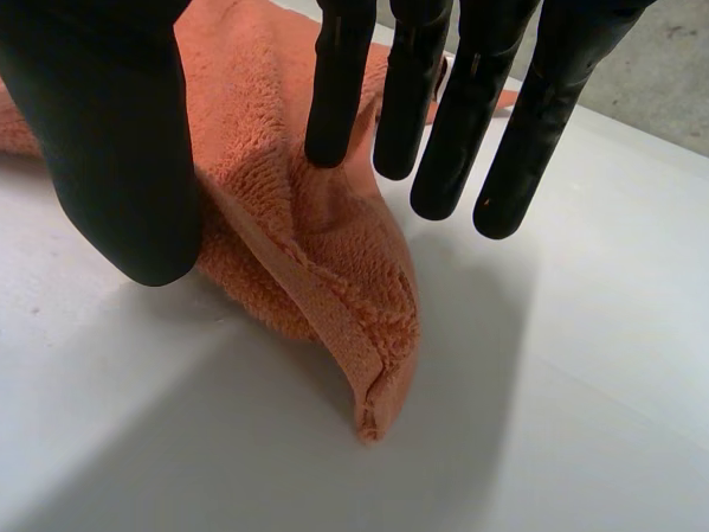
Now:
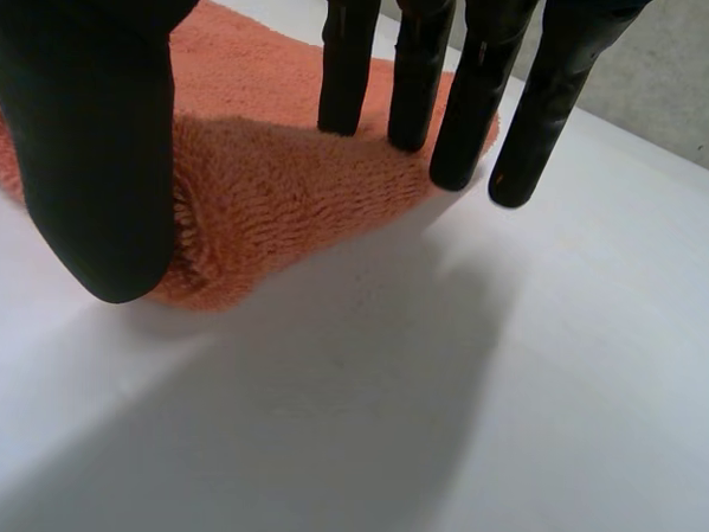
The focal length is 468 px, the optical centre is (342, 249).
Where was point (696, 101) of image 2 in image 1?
[606, 57]
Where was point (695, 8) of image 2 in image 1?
out of view
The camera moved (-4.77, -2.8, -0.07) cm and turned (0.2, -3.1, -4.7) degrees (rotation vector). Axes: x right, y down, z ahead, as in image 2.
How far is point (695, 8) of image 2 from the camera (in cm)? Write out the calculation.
Match in image 1: out of view, so can't triangulate
Estimated depth ≈ 50.5 cm
